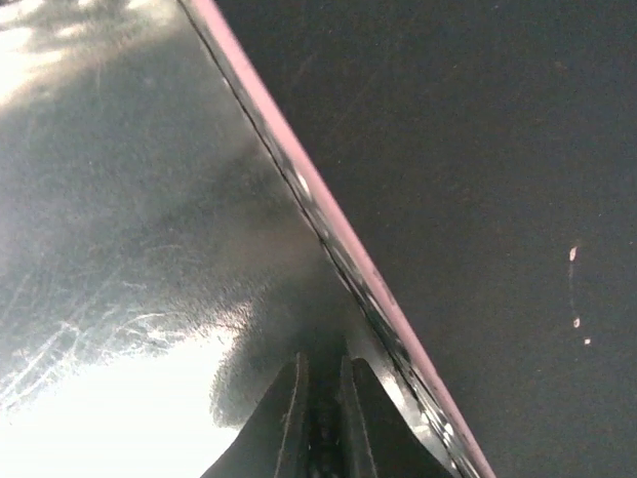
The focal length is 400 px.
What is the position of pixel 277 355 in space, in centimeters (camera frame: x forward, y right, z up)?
(10.0, -1.0, -2.9)

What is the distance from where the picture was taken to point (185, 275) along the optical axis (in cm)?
9.5

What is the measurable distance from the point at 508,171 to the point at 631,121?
0.124 feet

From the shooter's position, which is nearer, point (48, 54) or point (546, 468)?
point (48, 54)

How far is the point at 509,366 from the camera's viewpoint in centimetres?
11.2

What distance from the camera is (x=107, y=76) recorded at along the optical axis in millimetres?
87

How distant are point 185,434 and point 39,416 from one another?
3.4 cm

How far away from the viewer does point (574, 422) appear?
0.385 feet

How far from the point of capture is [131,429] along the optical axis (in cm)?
9.7

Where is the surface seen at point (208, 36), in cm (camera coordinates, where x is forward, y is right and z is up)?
(8.9, -2.4, 4.5)

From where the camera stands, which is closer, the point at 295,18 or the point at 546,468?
the point at 295,18

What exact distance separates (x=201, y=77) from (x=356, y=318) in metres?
0.068

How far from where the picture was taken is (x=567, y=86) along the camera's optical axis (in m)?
0.104

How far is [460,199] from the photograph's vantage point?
0.104m

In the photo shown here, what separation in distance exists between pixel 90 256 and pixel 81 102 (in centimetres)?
3.5

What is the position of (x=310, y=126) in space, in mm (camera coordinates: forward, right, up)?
(96, -2, 27)

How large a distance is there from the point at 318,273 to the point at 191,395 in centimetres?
4.4

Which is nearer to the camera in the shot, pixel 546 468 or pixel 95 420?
pixel 95 420

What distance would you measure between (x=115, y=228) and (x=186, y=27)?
1.88 inches

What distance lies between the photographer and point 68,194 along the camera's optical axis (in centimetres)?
8.9

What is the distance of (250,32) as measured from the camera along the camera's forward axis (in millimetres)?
92
